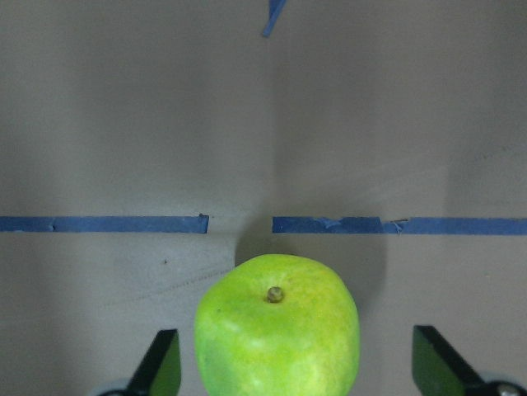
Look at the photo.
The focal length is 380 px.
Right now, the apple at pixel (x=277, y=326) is 0.8 centimetres from the gripper tips.
